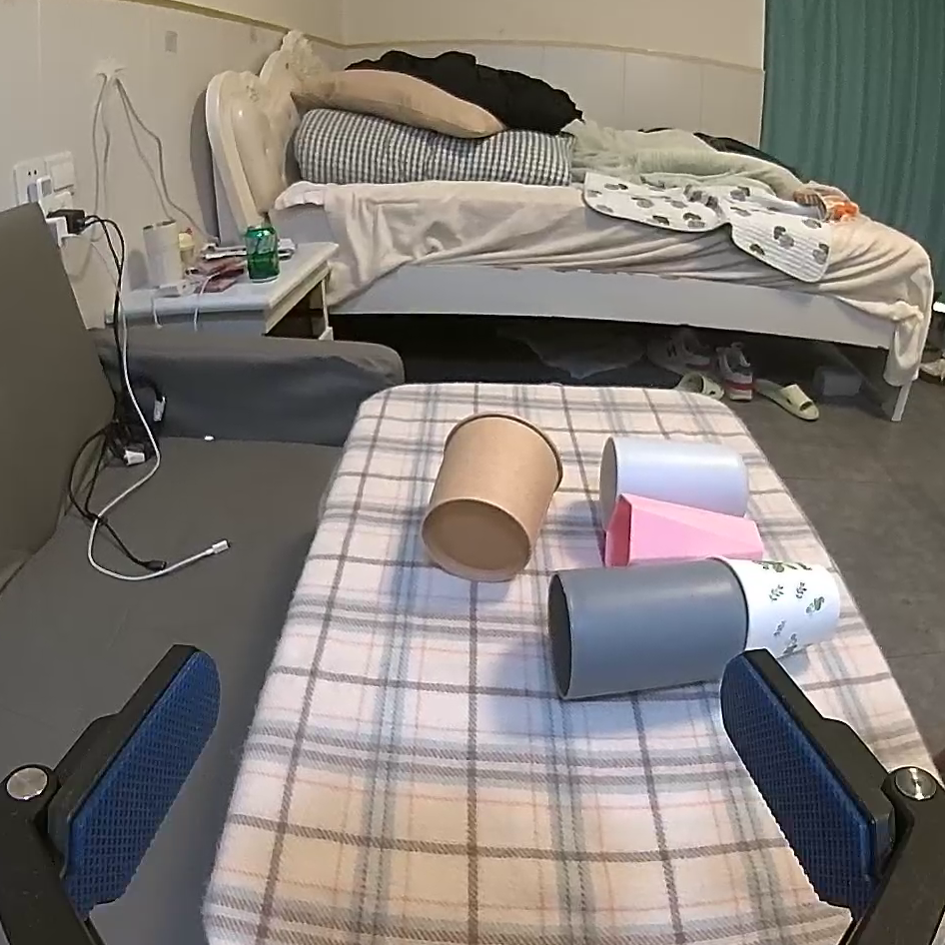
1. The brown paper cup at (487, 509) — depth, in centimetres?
The depth is 37.5 centimetres.
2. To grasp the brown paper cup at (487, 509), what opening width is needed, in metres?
About 0.074 metres.
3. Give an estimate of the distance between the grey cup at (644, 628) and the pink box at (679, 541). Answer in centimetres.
Close to 8.3 centimetres.
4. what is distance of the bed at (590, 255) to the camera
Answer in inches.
It's roughly 59.9 inches from the lens.
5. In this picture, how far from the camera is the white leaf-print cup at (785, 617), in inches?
The white leaf-print cup at (785, 617) sits about 12.1 inches away.
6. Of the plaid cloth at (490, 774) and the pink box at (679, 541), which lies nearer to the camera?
The plaid cloth is closest.
